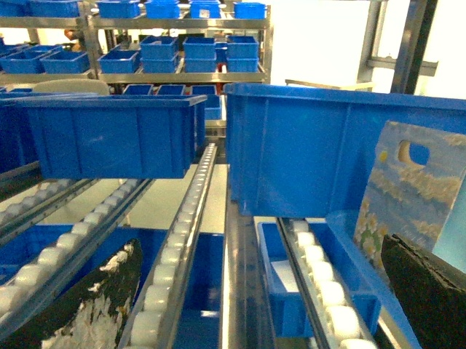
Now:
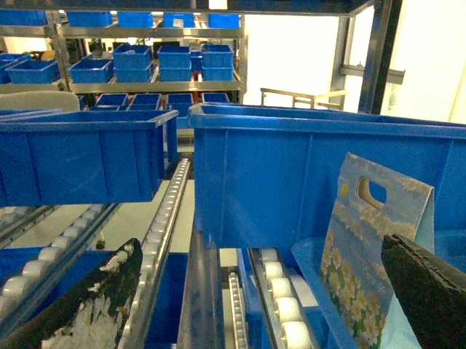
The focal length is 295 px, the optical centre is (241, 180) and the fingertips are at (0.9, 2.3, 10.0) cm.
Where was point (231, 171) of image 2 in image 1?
[268, 140]
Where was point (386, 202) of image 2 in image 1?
[429, 160]
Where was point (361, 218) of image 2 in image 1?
[401, 180]
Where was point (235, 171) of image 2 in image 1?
[273, 140]
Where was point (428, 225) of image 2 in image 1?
out of view
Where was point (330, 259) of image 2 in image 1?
[365, 226]
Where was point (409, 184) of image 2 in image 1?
[455, 139]
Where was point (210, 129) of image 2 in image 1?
[251, 97]
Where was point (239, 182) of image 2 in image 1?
[276, 150]
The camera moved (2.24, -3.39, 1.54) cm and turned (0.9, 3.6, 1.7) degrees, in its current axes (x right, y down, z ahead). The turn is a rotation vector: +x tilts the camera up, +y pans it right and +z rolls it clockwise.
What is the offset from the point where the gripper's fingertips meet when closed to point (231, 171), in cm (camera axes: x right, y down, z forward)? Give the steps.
In image 1: (268, 140)
Lens distortion: small
With the camera's turn undone = (268, 140) rotated by (-0.9, -3.6, -1.7) degrees = (248, 144)
Shift in y = 144 − 171 = -27 px
Pixels from centre = 144 − 180 = -36 px
Depth = (focal length × move down − pixels from centre × move ahead) ÷ shift = (295 × (-3.39) − (-36) × 1.54) ÷ (-27) = (-1000.05 − (-55.44)) ÷ (-27) = -944.61 ÷ (-27) = 35.0 cm
Right of the camera = (x − centre x) × depth ÷ focal length = (231 − 241) × 35.0 ÷ 295 = -1.2 cm
Down from the camera = (y − centre y) × depth ÷ focal length = (171 − 180) × 35.0 ÷ 295 = -1.1 cm
Offset = (right, down, depth) − fingertips = (-1.2, -1.1, 35.0) − (0.9, 2.3, 10.0) = (-2.1, -3.4, 25.0) cm
Between the fingers? no
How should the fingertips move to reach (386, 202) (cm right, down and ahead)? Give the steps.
In image 1: (429, 160)
Lens distortion: small
With the camera's turn undone = (429, 160) rotated by (-0.9, -3.6, -1.7) degrees = (403, 160)
Shift in y = 160 − 202 = -42 px
Pixels from centre = 160 − 180 = -20 px
Depth = (focal length × move down − pixels from centre × move ahead) ÷ shift = (295 × (-3.39) − (-20) × 1.54) ÷ (-42) = (-1000.05 − (-30.8)) ÷ (-42) = -969.25 ÷ (-42) = 23.1 cm
Right of the camera = (x − centre x) × depth ÷ focal length = (386 − 241) × 23.1 ÷ 295 = 11.4 cm
Down from the camera = (y − centre y) × depth ÷ focal length = (202 − 180) × 23.1 ÷ 295 = 1.7 cm
Offset = (right, down, depth) − fingertips = (11.4, 1.7, 23.1) − (0.9, 2.3, 10.0) = (10.5, -0.6, 13.1) cm
Between the fingers? no
